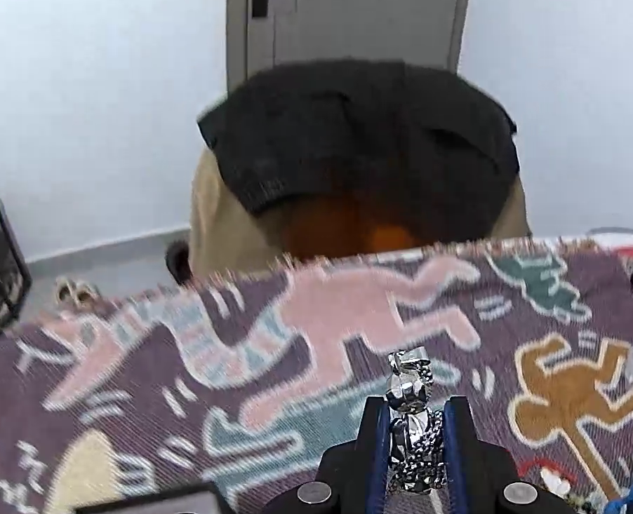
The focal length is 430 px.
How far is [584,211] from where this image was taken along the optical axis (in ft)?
3.347

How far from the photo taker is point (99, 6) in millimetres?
1150

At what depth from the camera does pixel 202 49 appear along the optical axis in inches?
53.32

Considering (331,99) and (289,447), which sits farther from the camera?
(331,99)

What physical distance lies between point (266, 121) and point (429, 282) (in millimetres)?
314

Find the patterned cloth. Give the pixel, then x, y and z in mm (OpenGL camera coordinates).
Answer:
[144, 428], at (-151, -136, -323)

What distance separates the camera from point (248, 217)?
56.6 centimetres

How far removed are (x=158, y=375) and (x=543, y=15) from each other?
52.38 inches

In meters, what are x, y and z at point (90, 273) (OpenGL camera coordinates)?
(-0.990, -0.048, -1.696)

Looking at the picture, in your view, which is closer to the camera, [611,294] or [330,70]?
[611,294]

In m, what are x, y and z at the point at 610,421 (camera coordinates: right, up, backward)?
(0.254, -0.144, -0.296)

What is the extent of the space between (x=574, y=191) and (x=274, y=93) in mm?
902

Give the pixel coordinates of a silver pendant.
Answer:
(410,428)

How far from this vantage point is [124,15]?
3.939 ft

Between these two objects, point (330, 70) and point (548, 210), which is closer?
point (330, 70)

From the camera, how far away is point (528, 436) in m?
0.298

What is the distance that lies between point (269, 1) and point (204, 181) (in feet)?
3.412

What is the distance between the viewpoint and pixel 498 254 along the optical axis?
1.559 ft

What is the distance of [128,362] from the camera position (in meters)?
0.378
